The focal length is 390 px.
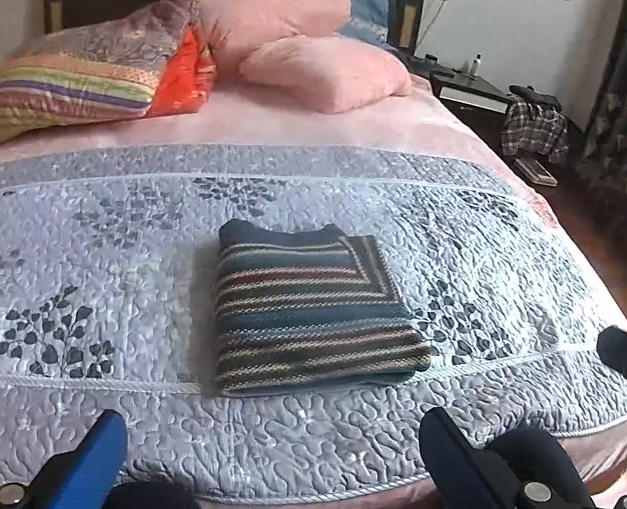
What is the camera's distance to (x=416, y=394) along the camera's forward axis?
478mm

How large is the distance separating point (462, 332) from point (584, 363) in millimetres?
272

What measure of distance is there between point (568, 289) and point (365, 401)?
0.564 m

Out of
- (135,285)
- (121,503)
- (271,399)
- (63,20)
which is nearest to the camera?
(121,503)

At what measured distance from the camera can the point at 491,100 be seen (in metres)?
1.928

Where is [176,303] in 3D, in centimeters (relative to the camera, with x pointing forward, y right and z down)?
(52.6, -19.4, 6.8)

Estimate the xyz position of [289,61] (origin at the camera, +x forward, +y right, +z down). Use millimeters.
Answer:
(1100, -62, -599)

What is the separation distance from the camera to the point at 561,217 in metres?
1.971

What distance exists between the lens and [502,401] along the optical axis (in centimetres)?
46.7

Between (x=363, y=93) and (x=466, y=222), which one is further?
(x=363, y=93)

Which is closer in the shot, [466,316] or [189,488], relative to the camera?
[189,488]

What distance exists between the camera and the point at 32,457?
0.303 meters

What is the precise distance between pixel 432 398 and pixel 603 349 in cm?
37.7

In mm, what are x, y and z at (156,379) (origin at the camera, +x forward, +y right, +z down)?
(437, -194, 153)

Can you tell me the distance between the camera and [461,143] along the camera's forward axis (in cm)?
118.8

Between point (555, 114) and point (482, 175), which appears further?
point (555, 114)

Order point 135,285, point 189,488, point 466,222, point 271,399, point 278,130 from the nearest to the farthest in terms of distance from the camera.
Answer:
point 189,488 < point 271,399 < point 135,285 < point 466,222 < point 278,130

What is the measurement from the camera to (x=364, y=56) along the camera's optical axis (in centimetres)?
118.7

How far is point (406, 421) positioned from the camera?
0.443 metres

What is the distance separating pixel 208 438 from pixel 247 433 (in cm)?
4.5

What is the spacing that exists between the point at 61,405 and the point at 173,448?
158 millimetres

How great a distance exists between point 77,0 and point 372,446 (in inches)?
87.32

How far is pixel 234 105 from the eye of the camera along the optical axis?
1.115 meters
